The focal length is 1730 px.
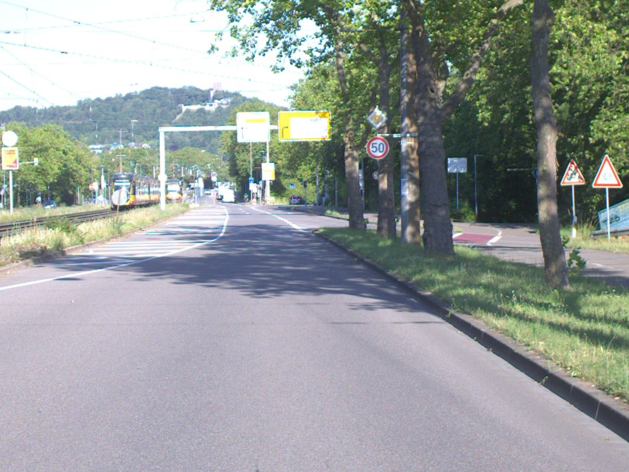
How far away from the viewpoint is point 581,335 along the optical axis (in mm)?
16278

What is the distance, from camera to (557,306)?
67.2 feet

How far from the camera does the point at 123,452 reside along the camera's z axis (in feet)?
33.5

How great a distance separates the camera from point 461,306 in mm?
22132

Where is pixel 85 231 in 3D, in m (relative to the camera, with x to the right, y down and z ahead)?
(-6.30, -0.13, 47.37)

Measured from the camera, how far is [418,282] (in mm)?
27839

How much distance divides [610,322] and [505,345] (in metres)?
1.47

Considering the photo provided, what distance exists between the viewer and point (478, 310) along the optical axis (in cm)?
2066

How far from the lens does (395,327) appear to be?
20043 millimetres

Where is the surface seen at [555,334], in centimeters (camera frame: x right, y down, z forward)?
(227, 92, 1630)

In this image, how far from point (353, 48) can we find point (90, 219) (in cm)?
1476

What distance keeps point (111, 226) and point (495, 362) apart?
40.5 meters

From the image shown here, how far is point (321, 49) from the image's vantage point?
206ft

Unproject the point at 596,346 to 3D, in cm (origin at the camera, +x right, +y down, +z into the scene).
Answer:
(247, 96, 1516)

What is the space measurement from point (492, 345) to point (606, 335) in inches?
76.8

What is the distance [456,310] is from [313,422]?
1017 cm

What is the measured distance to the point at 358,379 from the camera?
14.6 meters

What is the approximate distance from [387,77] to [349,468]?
164ft
